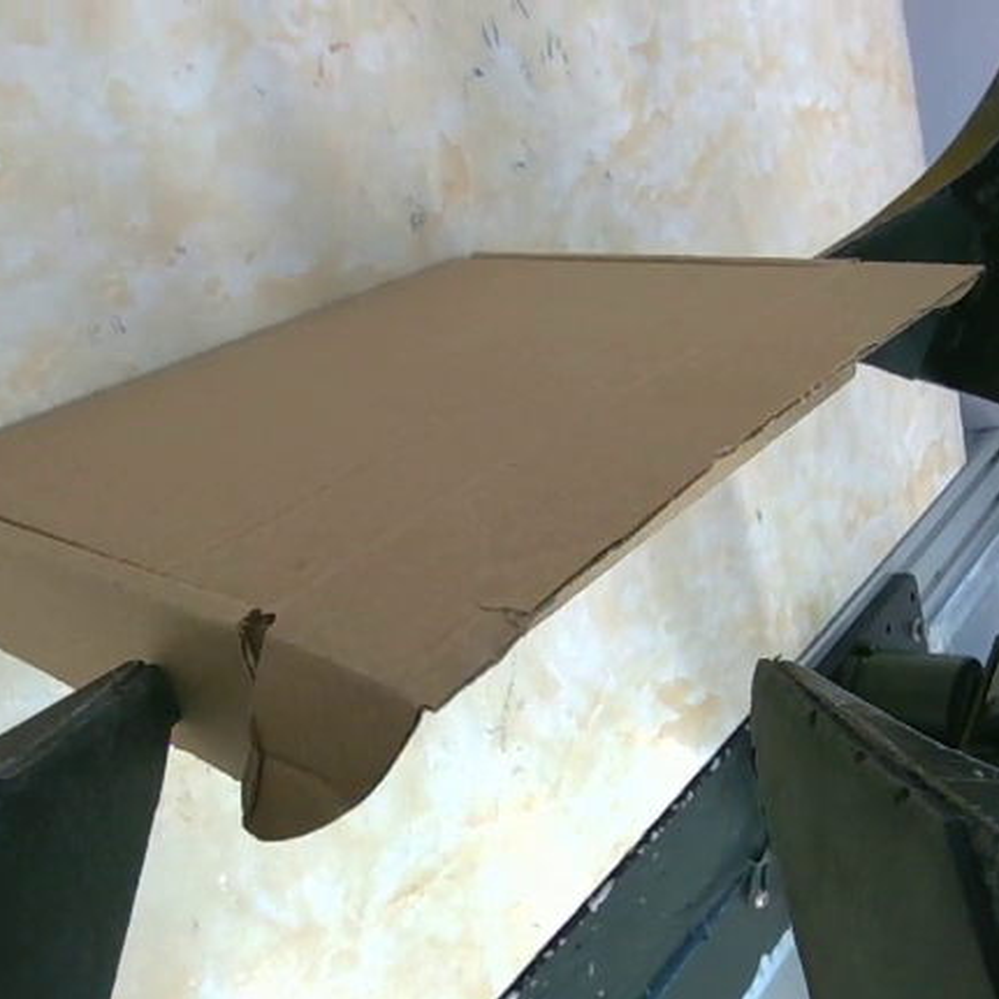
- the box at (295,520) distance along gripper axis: 2.3 centimetres
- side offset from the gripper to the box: 2.6 centimetres left
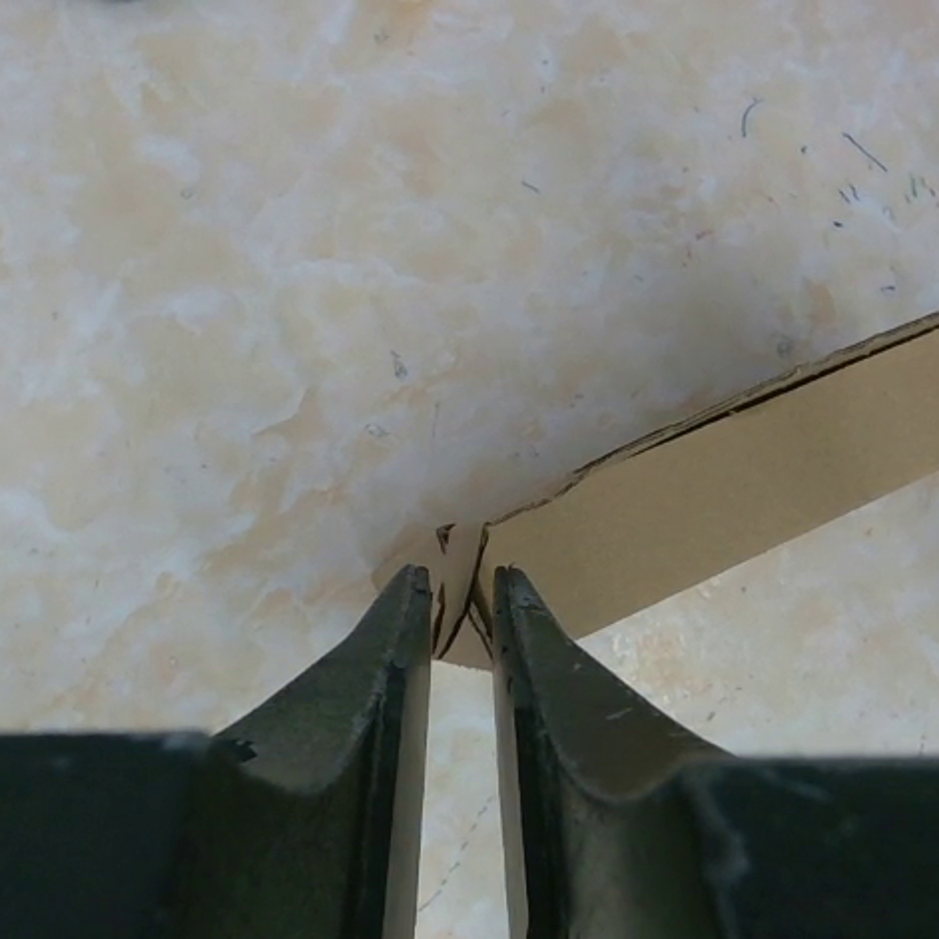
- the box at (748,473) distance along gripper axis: 3.6 centimetres
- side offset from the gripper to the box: 6.0 centimetres right
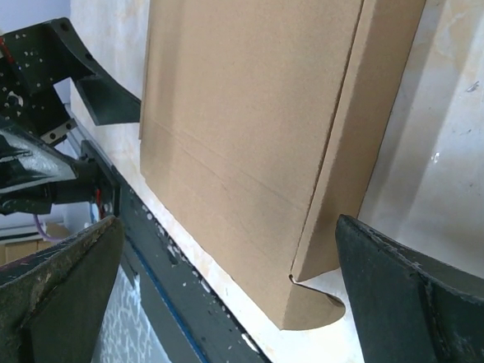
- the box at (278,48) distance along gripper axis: 5.8 centimetres
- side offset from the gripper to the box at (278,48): 2.1 centimetres right
